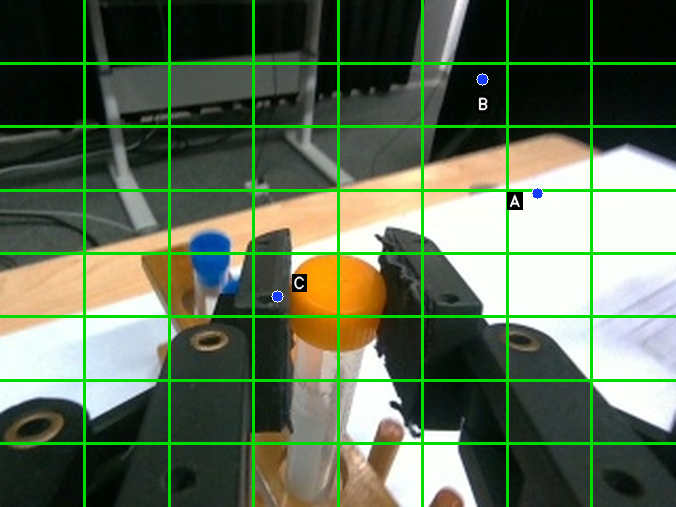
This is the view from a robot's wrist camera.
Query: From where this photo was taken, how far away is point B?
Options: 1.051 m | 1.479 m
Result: 1.479 m
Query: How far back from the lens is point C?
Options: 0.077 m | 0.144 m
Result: 0.077 m
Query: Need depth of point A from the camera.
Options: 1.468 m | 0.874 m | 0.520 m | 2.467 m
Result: 0.520 m
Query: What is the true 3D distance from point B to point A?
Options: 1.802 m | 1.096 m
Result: 1.096 m
